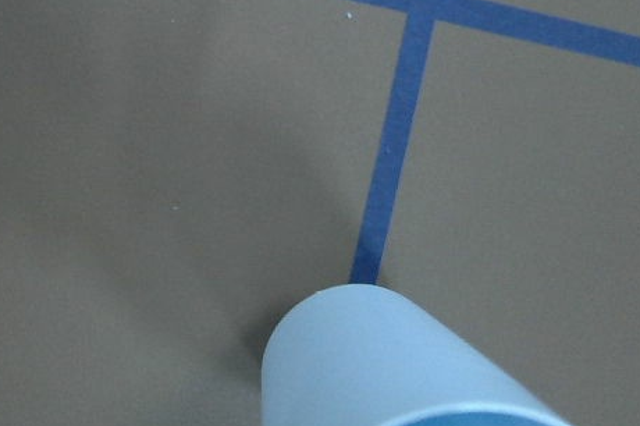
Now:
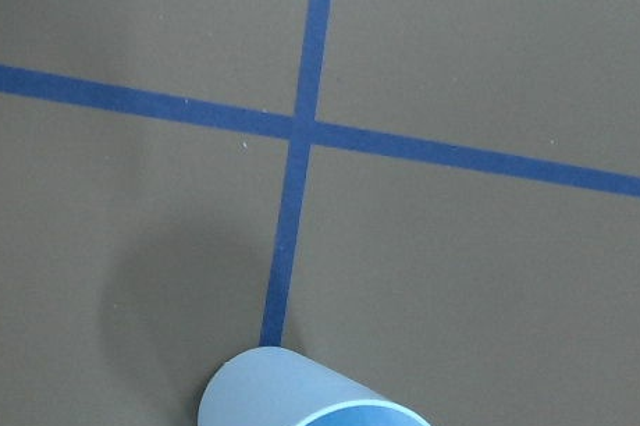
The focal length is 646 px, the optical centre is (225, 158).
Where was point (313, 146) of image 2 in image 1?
[438, 23]
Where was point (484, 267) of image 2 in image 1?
out of view
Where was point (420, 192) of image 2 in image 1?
[573, 93]
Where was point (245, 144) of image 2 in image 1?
[350, 14]
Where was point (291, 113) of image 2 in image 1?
out of view
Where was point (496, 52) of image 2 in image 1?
out of view
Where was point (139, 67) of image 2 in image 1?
out of view
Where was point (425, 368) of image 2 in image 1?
[560, 317]
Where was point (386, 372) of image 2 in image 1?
[510, 318]
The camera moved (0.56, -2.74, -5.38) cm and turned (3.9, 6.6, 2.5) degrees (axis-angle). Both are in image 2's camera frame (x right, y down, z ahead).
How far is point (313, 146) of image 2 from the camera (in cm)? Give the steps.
Same point in image 1: (438, 23)
Lens distortion: small
Corrected for the turn = (438, 23) rotated by (-3.9, -6.6, -2.5) degrees = (351, 64)
Disparity in y = 64 − 146 = -82 px
Pixels from centre = 64 − 158 = -94 px
Depth = (focal length × move down − pixels from centre × move ahead) ÷ disparity = (646 × (-2.74) − (-94) × (-5.38)) ÷ (-82) = (-1770.04 − 505.72) ÷ (-82) = -2275.76 ÷ (-82) = 27.8 cm
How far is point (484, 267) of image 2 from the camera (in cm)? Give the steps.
Same point in image 1: out of view, so can't triangulate
Depth by eye ≈ 30.7 cm
